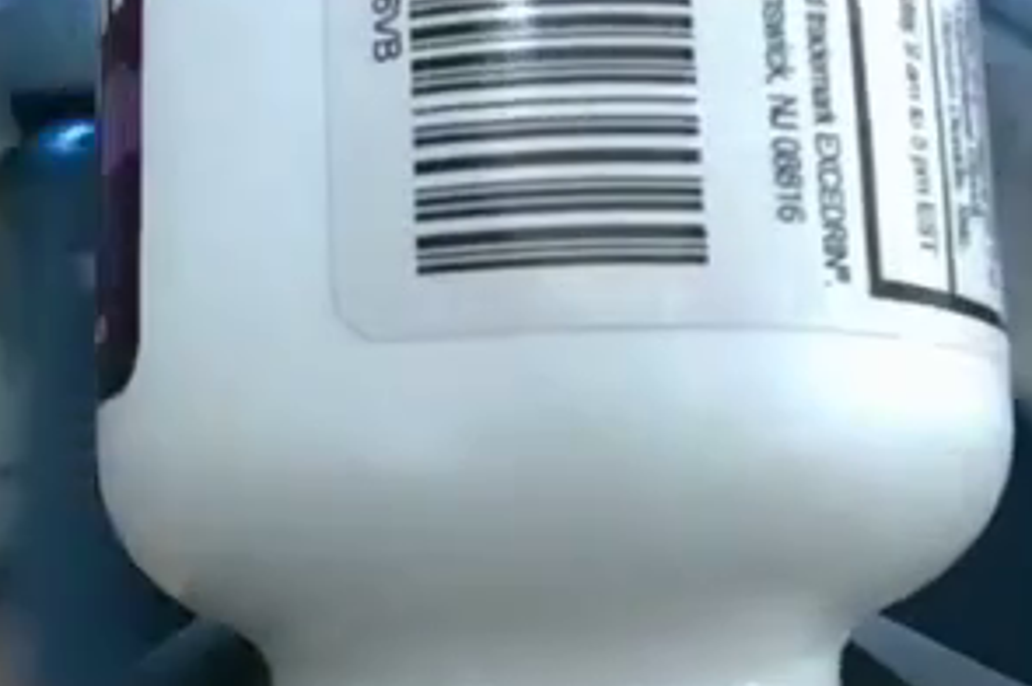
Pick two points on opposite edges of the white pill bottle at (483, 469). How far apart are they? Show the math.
Physical span: about 5.9 cm
Endpoints: (103, 469), (1005, 469)
Span in pixels = 1005 - 103 = 902 px
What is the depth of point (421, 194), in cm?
6.5
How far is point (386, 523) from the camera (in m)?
0.065
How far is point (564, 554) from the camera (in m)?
0.064
